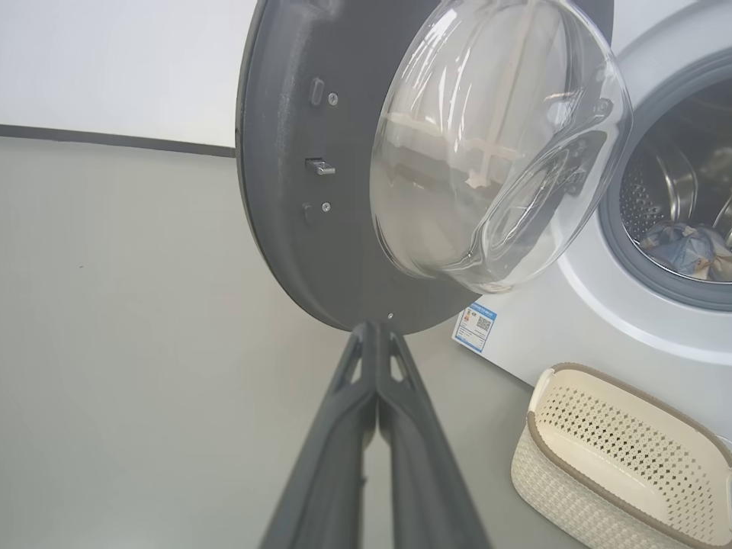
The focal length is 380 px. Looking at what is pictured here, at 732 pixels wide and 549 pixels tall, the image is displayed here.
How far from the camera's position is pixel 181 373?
0.64 metres

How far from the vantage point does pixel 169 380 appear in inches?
24.56

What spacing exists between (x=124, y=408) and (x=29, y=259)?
52.0cm

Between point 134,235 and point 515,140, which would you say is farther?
point 134,235

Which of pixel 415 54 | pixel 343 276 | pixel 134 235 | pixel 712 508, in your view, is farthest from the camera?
pixel 134 235

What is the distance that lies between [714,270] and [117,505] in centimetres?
88.2

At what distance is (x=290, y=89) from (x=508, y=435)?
60.4 centimetres

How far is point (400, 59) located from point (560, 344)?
0.53 metres

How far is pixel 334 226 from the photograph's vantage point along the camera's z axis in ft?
0.93

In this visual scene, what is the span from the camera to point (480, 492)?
0.52 m

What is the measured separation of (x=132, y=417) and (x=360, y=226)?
19.43 inches

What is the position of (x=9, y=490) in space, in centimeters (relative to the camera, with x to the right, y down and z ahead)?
(-43.4, 26.3, 45.7)

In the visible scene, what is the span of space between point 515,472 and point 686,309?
0.33 meters

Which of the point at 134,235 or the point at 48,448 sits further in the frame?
the point at 134,235

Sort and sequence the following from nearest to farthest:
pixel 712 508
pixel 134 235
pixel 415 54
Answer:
pixel 415 54
pixel 712 508
pixel 134 235

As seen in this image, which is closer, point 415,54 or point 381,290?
point 415,54

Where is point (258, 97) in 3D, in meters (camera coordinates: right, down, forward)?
(-0.065, -0.107, 0.226)

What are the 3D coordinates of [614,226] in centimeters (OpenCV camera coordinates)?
(35.5, -6.8, 50.8)

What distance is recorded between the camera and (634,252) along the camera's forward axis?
0.51 metres

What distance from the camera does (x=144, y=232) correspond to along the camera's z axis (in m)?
1.00

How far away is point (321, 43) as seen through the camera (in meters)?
0.21

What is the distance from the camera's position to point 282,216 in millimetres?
257

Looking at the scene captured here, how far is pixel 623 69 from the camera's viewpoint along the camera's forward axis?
419 millimetres
